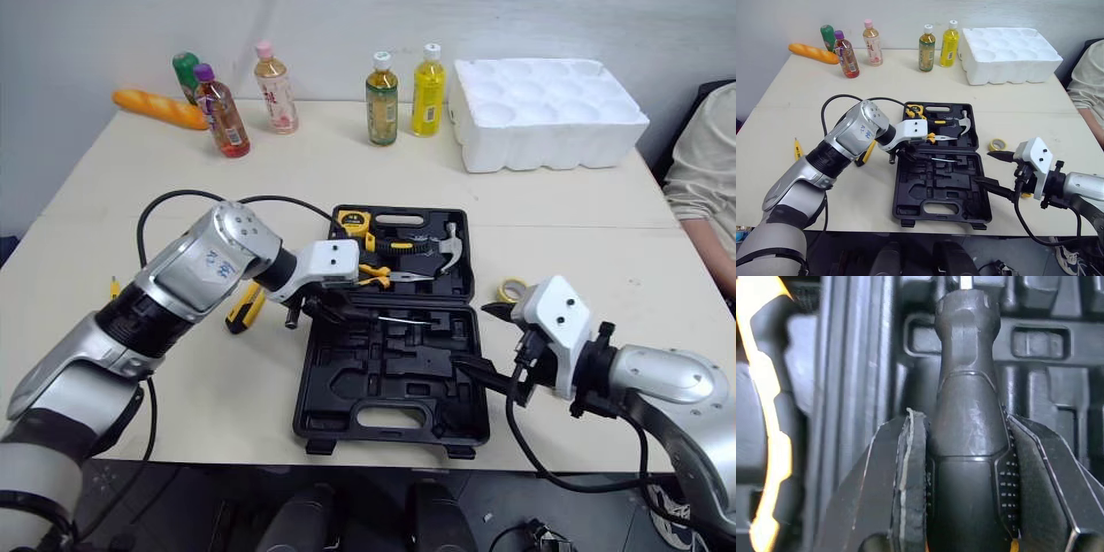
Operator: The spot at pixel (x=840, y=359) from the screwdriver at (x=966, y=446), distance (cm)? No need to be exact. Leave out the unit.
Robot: 6
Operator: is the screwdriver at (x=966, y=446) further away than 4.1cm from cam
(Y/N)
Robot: Y.
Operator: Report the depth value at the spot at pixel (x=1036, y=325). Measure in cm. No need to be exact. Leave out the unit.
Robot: 12
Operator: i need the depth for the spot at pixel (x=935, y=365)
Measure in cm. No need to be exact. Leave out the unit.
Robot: 12
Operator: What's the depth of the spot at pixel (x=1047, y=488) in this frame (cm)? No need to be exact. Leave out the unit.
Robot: 6
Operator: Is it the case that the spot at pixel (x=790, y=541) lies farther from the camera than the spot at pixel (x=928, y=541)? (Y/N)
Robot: Y.
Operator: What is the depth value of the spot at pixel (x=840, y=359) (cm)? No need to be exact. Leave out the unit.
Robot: 11
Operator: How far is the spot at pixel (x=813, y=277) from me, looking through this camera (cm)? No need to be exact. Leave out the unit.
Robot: 13
